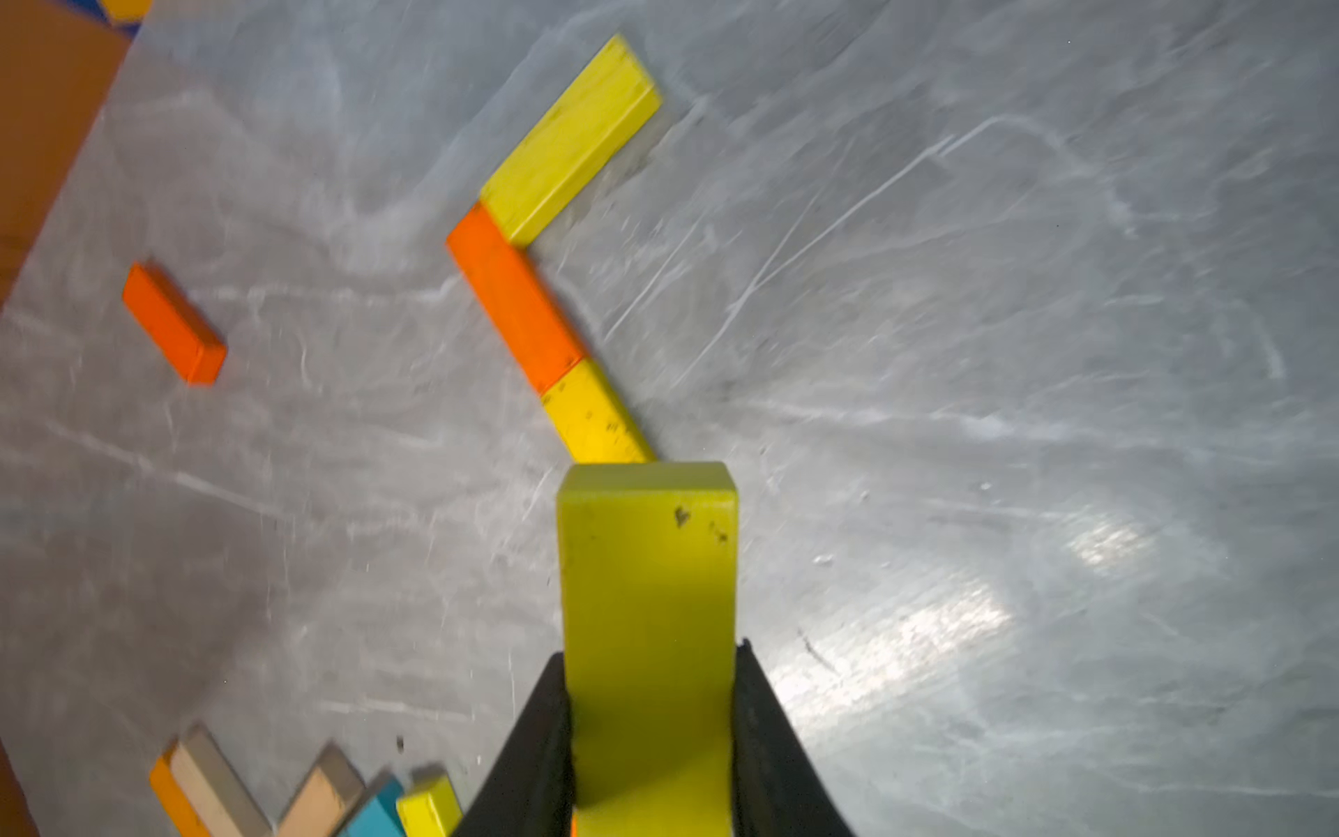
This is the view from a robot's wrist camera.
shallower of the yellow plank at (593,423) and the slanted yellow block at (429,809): yellow plank
